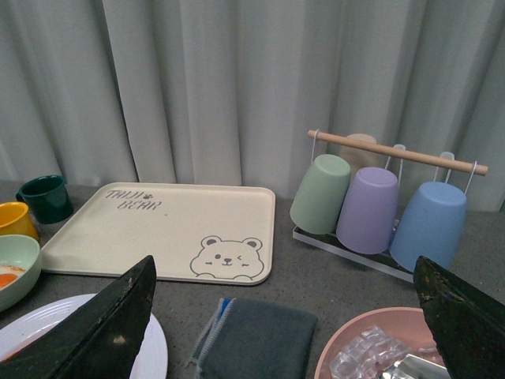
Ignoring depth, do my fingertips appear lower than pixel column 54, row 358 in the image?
no
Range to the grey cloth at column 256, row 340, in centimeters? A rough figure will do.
about 37cm
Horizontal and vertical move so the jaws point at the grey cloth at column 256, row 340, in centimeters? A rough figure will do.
0cm to the left, then 26cm down
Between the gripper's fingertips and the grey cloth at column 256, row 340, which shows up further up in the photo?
the gripper's fingertips
